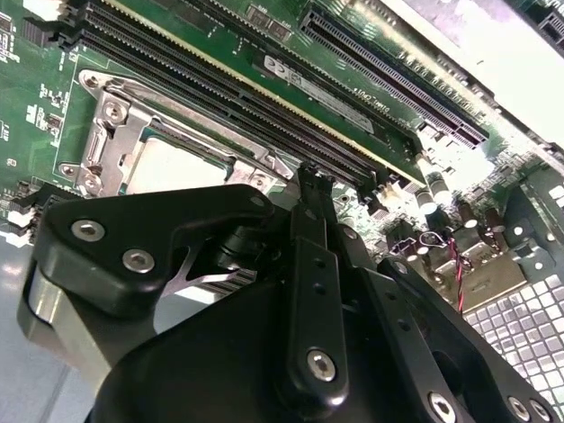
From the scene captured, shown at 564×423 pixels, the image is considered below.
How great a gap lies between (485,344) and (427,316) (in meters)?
0.016

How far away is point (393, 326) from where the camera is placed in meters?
0.081

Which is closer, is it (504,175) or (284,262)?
(284,262)

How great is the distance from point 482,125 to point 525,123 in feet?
0.296

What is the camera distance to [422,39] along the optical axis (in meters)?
0.064

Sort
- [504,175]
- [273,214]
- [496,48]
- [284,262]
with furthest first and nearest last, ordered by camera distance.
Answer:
[504,175] > [273,214] > [284,262] > [496,48]

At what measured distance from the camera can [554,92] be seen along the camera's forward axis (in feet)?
0.220

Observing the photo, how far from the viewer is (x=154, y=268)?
7.3 centimetres

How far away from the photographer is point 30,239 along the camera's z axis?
195mm

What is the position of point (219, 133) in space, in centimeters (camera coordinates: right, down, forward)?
(-2.8, -3.5, 15.8)

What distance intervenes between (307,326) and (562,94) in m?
0.067

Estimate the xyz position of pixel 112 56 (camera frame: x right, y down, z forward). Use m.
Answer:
(-0.063, -0.057, 0.130)

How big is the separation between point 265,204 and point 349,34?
0.063 m

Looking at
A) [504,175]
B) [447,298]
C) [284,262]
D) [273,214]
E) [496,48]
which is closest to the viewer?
[496,48]

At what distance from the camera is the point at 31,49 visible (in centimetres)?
13.4

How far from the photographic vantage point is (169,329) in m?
0.069

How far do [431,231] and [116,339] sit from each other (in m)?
0.162

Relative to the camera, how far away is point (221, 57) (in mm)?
105

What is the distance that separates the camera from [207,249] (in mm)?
108

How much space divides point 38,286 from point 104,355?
24 millimetres

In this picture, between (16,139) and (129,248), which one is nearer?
(129,248)

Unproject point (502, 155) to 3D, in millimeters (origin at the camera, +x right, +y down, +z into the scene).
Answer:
(101, -26, 162)

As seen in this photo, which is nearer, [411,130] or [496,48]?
[496,48]
